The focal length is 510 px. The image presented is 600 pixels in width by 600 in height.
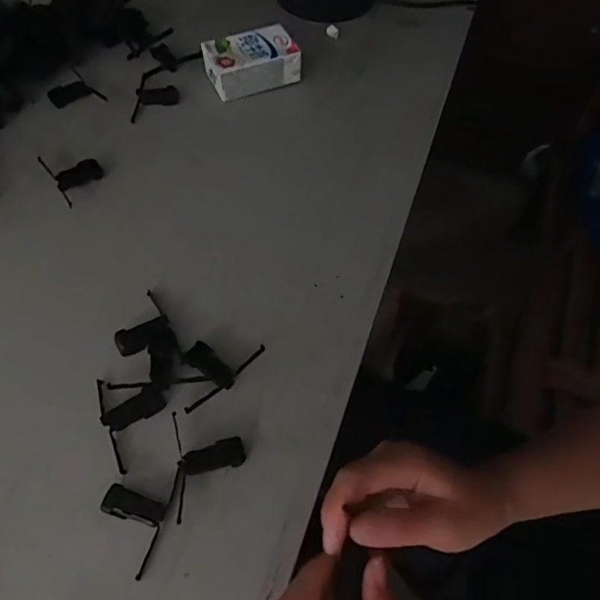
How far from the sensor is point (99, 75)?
2.247 ft

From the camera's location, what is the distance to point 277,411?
1.388 ft

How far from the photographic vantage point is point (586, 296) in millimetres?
812

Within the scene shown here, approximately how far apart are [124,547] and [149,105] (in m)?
0.497

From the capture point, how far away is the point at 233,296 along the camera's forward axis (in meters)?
0.489

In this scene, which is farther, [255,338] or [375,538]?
[255,338]

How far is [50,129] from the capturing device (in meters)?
0.622

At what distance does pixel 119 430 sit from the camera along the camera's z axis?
1.344 ft

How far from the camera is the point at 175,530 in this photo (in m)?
0.372

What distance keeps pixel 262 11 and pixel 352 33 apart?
13.1 centimetres

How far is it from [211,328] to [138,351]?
0.065m

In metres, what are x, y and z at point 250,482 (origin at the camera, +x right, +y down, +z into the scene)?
(-0.038, 0.140, 0.393)

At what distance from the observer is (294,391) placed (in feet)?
1.423

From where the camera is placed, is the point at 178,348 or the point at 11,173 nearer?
the point at 178,348

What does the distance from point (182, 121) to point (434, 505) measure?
1.739 ft

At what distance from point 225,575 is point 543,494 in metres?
0.226

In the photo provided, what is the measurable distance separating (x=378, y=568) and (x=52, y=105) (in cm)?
62.8

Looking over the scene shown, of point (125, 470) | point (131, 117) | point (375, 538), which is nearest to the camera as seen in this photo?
point (375, 538)

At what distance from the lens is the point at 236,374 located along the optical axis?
435 millimetres

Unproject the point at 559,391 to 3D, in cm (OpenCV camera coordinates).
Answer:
(36.3, 12.8, 71.2)

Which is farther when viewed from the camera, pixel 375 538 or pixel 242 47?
pixel 242 47

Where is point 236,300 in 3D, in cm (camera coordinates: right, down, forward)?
(-6.0, 0.0, 48.5)

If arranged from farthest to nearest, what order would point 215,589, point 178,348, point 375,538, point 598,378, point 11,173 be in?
point 598,378, point 11,173, point 178,348, point 215,589, point 375,538
